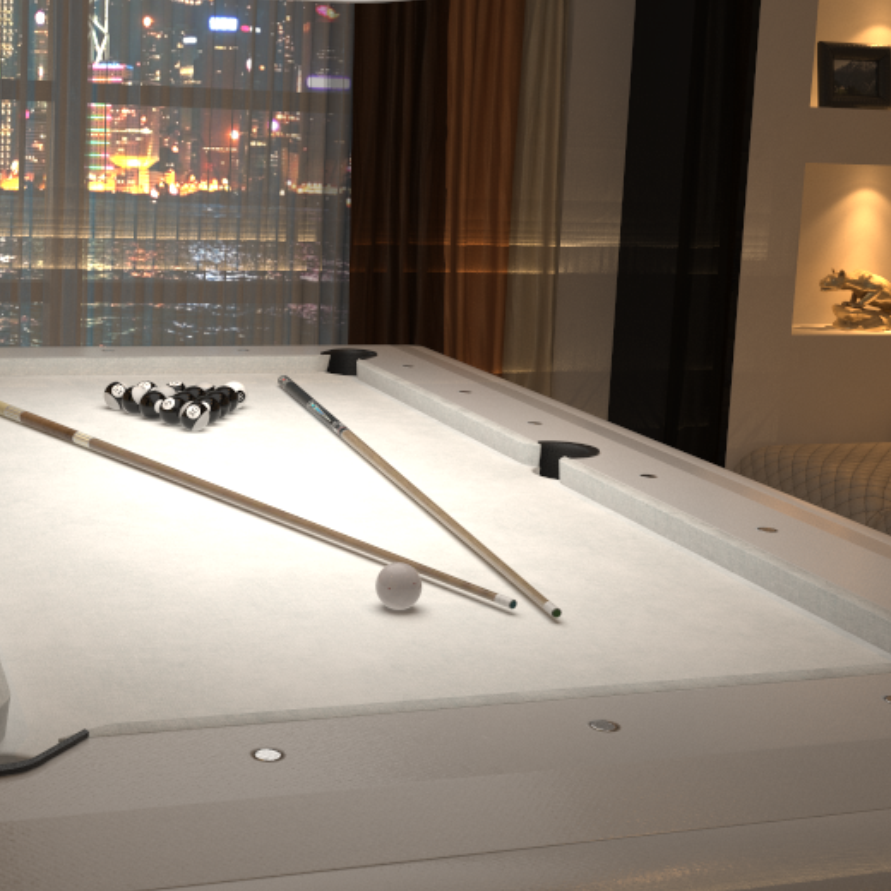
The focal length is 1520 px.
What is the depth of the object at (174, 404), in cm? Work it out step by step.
Edges: (104, 398), (245, 399)
Real span ≈ 28.0 cm
Span in the image = sqrt((245 - 104)^2 + (399 - 398)^2) = 141 px
Distance = focal length * real span / span in the image = 1520 * 28.0 / 141 = 301.8 cm
